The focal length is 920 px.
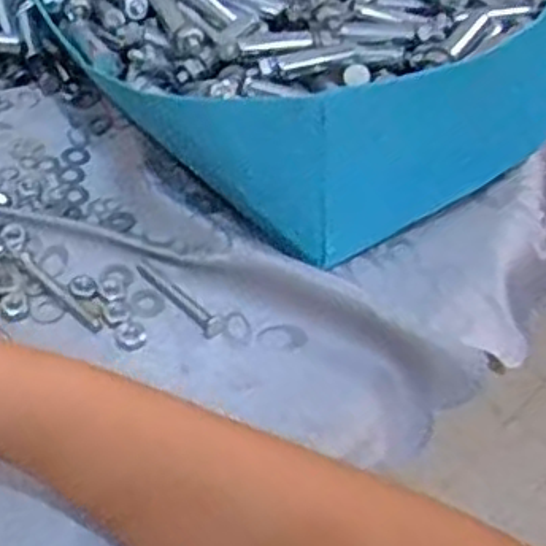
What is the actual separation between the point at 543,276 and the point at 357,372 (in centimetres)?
14.4

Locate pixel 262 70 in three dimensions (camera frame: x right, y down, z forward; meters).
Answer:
(-0.005, -0.099, 0.447)

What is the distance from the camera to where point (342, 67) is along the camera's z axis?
1.497 ft

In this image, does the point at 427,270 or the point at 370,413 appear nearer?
the point at 370,413

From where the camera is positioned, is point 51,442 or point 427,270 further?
point 427,270

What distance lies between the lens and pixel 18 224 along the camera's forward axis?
459 mm

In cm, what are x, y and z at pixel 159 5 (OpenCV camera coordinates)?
(-5.9, -14.1, 47.0)

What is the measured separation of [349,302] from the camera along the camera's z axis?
17.32 inches

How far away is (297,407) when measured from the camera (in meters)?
0.417

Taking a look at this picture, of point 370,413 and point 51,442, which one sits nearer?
point 51,442

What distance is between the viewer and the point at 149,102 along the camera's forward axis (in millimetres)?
443

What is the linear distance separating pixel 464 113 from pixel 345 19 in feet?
0.270

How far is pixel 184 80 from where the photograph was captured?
44.9 cm

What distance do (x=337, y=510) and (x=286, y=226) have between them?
16.9 centimetres

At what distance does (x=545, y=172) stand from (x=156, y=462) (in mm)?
337

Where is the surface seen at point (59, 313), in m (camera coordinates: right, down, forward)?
(-0.101, 0.019, 0.430)

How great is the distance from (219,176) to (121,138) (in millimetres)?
91

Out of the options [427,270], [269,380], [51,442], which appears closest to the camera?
[51,442]

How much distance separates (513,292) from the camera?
19.39 inches

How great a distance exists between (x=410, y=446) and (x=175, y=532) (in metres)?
0.138

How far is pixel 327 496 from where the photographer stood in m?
0.329

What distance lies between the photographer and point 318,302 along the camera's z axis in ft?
1.450

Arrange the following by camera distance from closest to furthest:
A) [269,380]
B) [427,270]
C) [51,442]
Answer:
[51,442], [269,380], [427,270]
